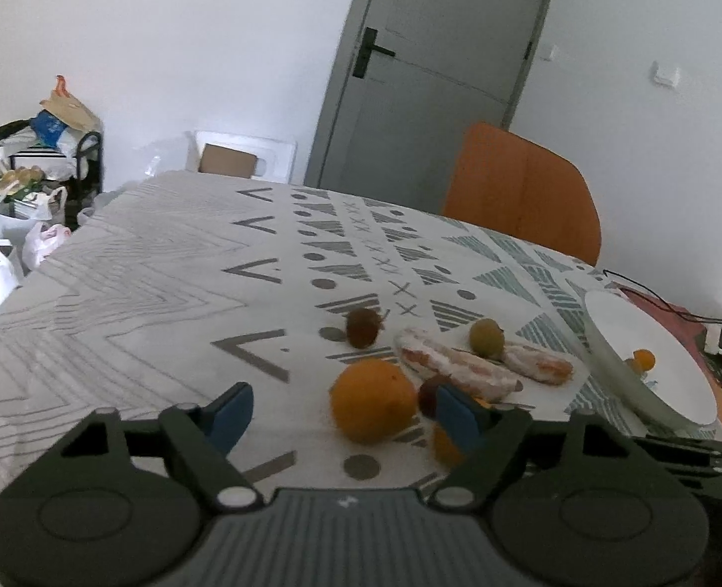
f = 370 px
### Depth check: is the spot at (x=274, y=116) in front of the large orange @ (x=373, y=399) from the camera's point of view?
no

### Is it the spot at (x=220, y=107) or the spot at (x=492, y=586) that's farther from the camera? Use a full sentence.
Looking at the spot at (x=220, y=107) and the spot at (x=492, y=586), the one further back is the spot at (x=220, y=107).

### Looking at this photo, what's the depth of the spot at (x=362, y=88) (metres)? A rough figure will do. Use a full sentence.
The distance from the camera to the spot at (x=362, y=88) is 1.4m.

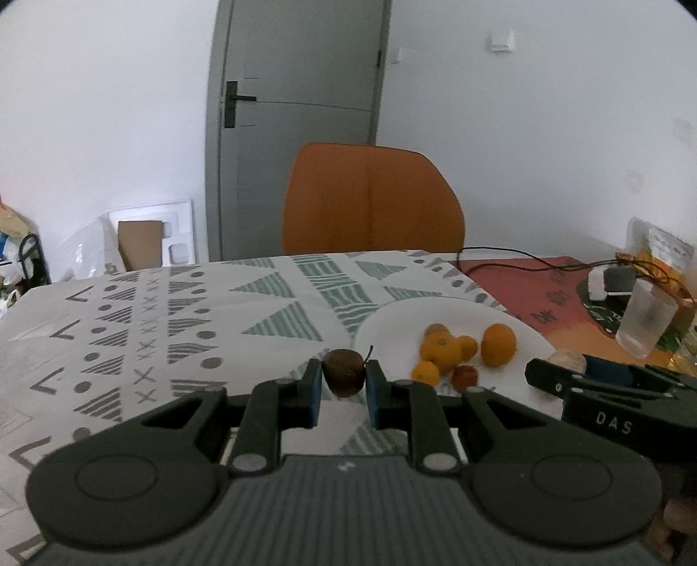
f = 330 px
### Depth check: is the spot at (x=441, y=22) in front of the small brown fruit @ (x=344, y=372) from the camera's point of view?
no

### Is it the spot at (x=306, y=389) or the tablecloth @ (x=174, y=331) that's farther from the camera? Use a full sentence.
Looking at the spot at (x=306, y=389) and the tablecloth @ (x=174, y=331), the one further back is the tablecloth @ (x=174, y=331).

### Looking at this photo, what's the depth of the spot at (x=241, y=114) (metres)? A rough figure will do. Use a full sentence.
The distance from the camera to the spot at (x=241, y=114) is 1.3m.

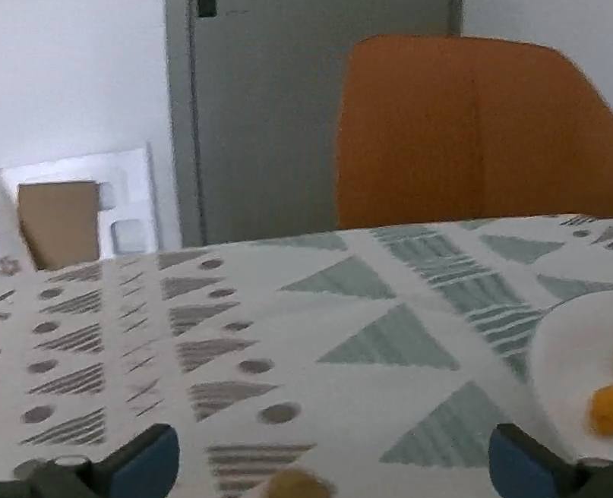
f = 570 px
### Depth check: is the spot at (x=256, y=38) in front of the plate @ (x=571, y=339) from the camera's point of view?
no

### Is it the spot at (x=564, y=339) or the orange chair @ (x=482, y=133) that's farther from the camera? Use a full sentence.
Looking at the spot at (x=564, y=339) and the orange chair @ (x=482, y=133), the one further back is the orange chair @ (x=482, y=133).

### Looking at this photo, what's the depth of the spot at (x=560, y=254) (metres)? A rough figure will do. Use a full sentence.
The distance from the camera to the spot at (x=560, y=254) is 0.4m.

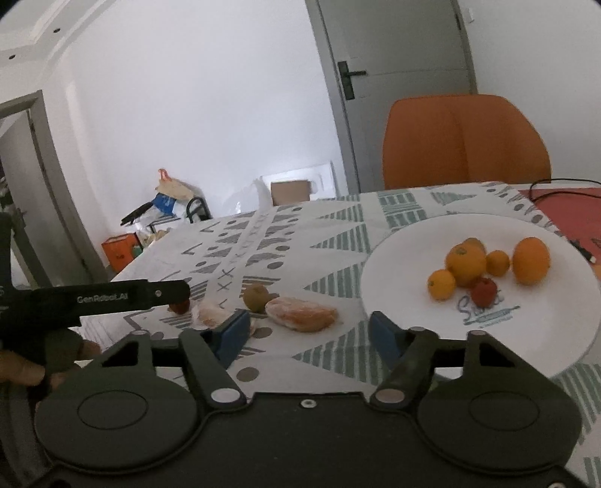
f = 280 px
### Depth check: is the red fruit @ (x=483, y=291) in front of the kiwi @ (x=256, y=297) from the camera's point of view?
yes

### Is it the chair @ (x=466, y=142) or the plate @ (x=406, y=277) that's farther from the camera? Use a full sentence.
Looking at the chair @ (x=466, y=142) and the plate @ (x=406, y=277), the one further back is the chair.

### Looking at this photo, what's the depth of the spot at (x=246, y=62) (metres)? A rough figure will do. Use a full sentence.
The distance from the camera to the spot at (x=246, y=62) is 1.4m.

